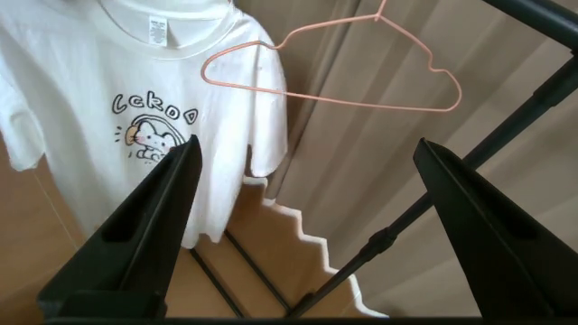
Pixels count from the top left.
<question>What depth would a depth sensor at the camera report for the spot at (557,19)?</question>
<answer>around 252 mm</answer>
<question>From this vantage point, how far off is the spot at (210,302)?</question>
<answer>around 1044 mm</answer>
<question>What is the distance between the camera and the spot at (66,232)?</question>
<answer>around 979 mm</answer>
<question>If I'm looking through this camera, how far away is the spot at (290,246)?</question>
<answer>around 1255 mm</answer>
<question>What's the length of the vector from the spot at (210,302) to the spot at (174,299)?</question>
<answer>around 126 mm</answer>
<question>Tell me how far into the scene the spot at (174,299) sits, measured from the camera.</question>
<answer>around 1017 mm</answer>
<question>camera to the spot at (283,260) distance pls</question>
<answer>around 1210 mm</answer>
